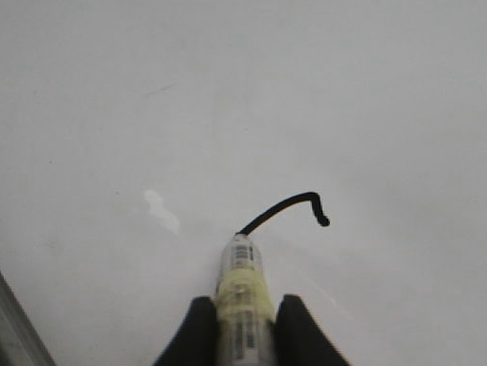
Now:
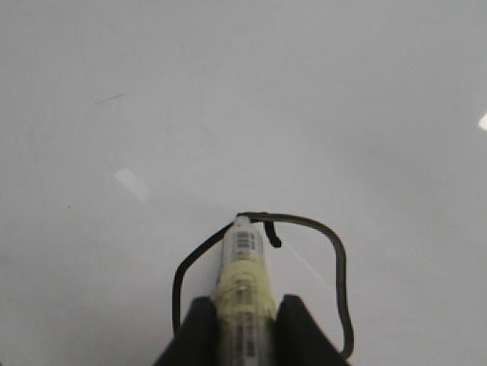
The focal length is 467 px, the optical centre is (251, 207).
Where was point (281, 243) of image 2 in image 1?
[326, 223]
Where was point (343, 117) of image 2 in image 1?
[389, 97]
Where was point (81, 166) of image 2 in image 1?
[129, 153]
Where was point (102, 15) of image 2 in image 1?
[152, 13]
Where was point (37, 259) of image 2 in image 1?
[84, 243]
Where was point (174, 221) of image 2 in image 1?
[218, 204]
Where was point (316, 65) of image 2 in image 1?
[360, 49]
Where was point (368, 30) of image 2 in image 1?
[413, 13]
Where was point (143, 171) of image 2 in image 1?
[188, 156]
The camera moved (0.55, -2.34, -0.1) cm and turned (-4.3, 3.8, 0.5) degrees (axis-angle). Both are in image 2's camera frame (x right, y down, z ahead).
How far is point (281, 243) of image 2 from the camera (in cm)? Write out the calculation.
Same point in image 1: (326, 223)
Lens distortion: small
With the camera's turn undone = (326, 223) rotated by (4.3, -3.8, -0.5) degrees = (295, 187)
Parallax in y = 187 - 243 = -56 px
Pixels from centre = 187 - 207 = -20 px
Depth = (focal length * move down - pixels from centre * move ahead) / parallax = (467 * (-2.34) - (-20) * (-0.1)) / (-56) = (-1092.78 - 2) / (-56) = -1094.78 / (-56) = 19.5 cm
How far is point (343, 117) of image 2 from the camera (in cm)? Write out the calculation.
Same point in image 1: (389, 97)
Lens distortion: small
With the camera's turn undone = (389, 97) rotated by (4.3, -3.8, -0.5) degrees = (357, 60)
Parallax in y = 60 - 117 = -57 px
Pixels from centre = 60 - 207 = -147 px
Depth = (focal length * move down - pixels from centre * move ahead) / parallax = (467 * (-2.34) - (-147) * (-0.1)) / (-57) = (-1092.78 - 14.7) / (-57) = -1107.48 / (-57) = 19.4 cm
